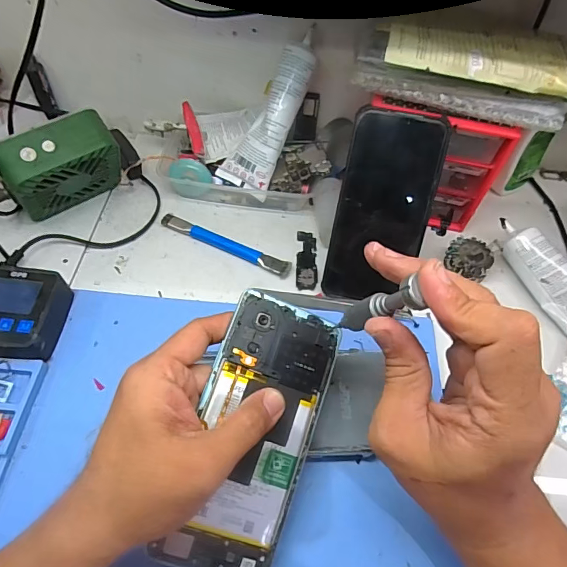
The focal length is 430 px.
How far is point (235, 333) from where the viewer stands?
0.910 ft

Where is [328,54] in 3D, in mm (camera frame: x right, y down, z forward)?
(44, -227, 428)

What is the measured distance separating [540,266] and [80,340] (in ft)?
1.332

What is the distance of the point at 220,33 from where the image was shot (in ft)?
1.382

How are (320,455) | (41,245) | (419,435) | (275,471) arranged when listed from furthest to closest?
(41,245)
(320,455)
(275,471)
(419,435)

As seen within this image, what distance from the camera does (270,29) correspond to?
412mm

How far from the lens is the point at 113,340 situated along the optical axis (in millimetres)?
358

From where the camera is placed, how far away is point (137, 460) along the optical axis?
0.220 metres

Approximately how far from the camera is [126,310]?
373mm

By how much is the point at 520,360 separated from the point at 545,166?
1.488ft

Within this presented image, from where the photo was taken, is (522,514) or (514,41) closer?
(522,514)

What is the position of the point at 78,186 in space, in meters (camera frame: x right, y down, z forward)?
(-0.195, -0.093, 0.411)

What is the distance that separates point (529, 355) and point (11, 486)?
32.7 centimetres

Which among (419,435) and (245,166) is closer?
(419,435)

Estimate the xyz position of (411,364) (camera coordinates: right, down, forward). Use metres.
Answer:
(0.066, 0.041, 0.221)

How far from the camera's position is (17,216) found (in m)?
0.433

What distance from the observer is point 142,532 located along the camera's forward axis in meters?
0.217

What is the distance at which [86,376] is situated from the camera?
1.124ft

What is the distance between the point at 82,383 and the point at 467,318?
0.291 metres

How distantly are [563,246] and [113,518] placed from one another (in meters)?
0.462

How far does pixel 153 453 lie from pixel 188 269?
21.7 centimetres

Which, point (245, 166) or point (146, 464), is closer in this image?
point (146, 464)

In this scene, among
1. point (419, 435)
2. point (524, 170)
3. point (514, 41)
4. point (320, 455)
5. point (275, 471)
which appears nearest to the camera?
point (419, 435)
